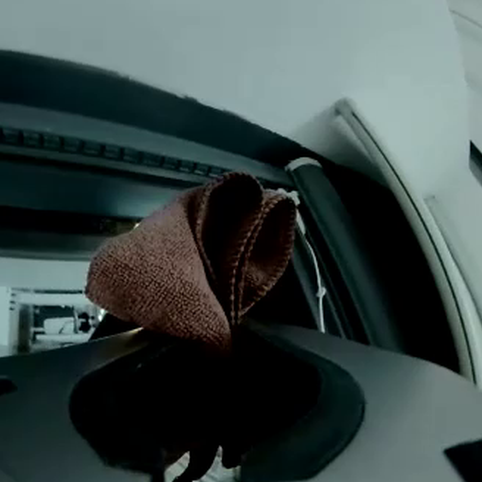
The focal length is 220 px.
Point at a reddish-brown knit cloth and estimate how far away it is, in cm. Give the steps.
Position in the image: (188, 272)
Opposite edges: (143, 327), (252, 177)
Size in the image = √((252 − 143)² + (327 − 177)²) = 185 px
Real size ≈ 8.0 cm
Distance = focal length × real size / size in the image = 220 × 8.0 / 185 = 9.5 cm
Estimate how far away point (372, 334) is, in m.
0.157
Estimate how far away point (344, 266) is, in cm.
18.8
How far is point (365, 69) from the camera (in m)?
0.181
